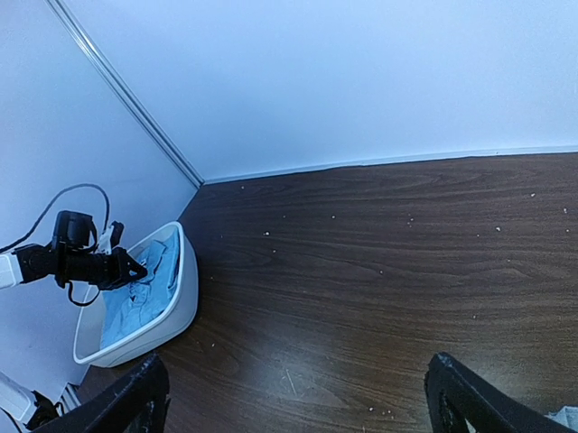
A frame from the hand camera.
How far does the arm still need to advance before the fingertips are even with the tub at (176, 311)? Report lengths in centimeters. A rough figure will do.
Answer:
30 cm
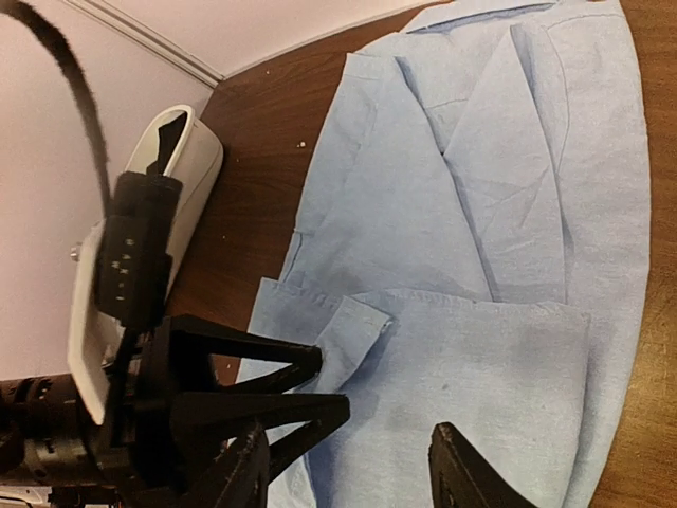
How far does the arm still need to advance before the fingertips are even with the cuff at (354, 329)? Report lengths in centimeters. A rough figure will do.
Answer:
12 cm
